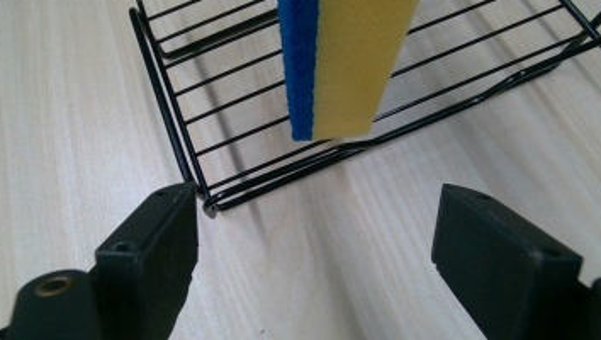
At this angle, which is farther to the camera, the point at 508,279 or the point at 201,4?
the point at 201,4

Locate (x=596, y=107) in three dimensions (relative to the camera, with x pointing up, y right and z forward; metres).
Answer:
(0.033, 0.156, 0.203)

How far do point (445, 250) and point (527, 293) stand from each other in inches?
1.12

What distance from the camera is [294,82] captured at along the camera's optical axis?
0.415 feet

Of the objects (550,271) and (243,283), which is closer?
(550,271)

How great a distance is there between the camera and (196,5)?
9.59 inches

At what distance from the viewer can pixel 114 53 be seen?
23.5 cm

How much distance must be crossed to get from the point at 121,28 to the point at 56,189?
11.5 centimetres

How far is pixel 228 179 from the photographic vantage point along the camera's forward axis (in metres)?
0.198

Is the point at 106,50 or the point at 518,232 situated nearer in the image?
the point at 518,232

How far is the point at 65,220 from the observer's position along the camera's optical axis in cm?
19.7

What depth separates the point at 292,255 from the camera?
0.600 ft

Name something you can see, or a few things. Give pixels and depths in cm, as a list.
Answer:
- rack (177, 128): 21.1 cm

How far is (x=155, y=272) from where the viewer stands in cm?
7.0

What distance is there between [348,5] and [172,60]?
0.530 ft

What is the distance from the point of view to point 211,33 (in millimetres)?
235

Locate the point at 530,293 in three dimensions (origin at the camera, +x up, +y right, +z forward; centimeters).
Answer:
(-2.2, 4.2, 6.8)

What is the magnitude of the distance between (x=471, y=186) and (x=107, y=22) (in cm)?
24.9
